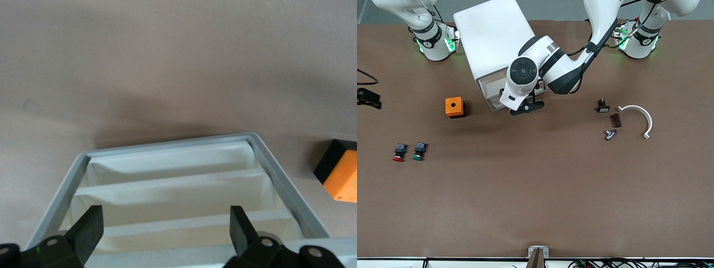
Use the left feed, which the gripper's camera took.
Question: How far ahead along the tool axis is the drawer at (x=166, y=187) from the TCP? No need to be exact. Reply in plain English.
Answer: The drawer at (x=166, y=187) is 0.11 m ahead.

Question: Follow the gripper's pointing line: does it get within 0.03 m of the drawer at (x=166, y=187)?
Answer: yep

